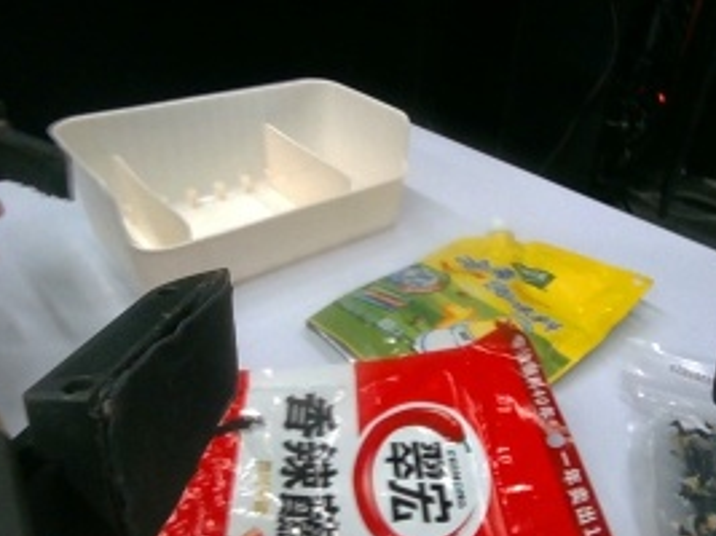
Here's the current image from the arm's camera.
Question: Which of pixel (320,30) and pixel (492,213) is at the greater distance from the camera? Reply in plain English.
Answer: Pixel (320,30) is further away.

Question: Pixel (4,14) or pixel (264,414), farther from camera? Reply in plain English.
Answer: Pixel (4,14) is more distant.

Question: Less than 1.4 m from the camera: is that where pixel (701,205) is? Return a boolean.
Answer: False

